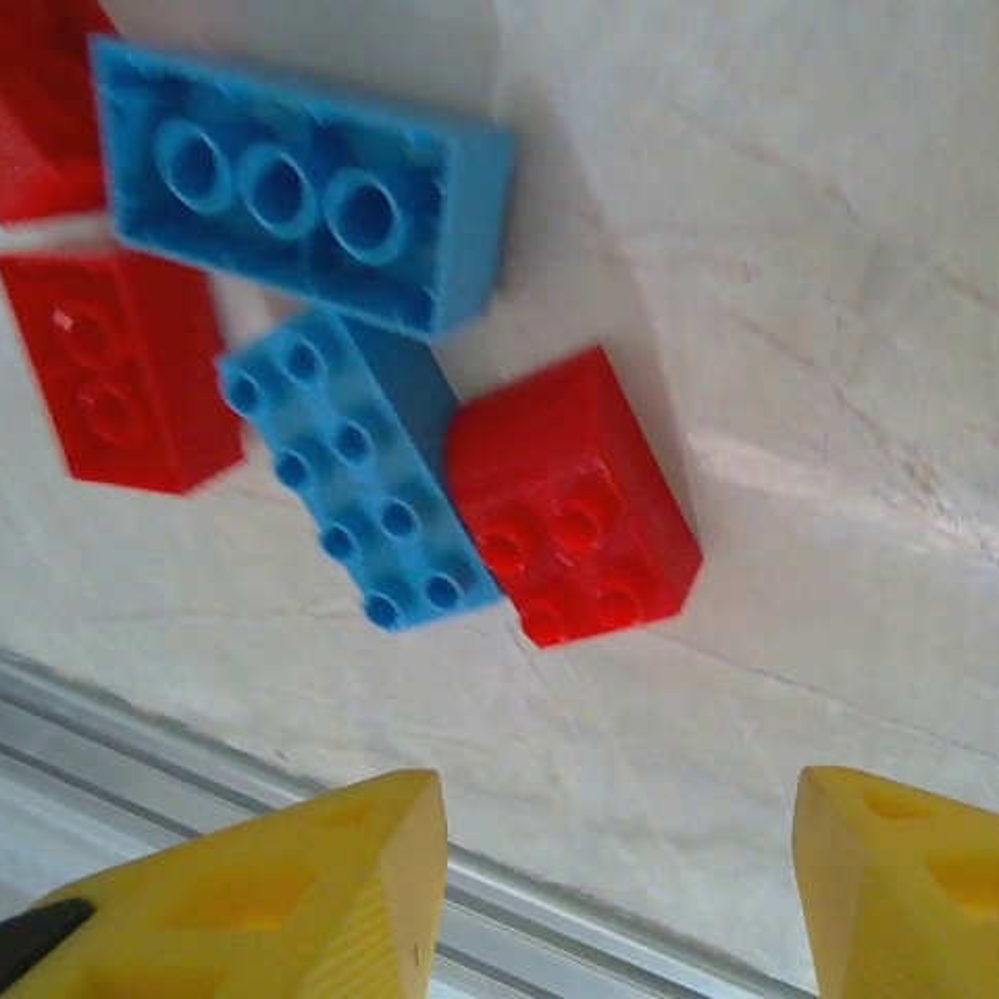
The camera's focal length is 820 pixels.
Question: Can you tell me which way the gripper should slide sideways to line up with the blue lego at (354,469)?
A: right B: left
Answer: B: left

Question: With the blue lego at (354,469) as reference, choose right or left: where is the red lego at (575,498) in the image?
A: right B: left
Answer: A: right

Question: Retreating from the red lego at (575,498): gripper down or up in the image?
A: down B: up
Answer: A: down

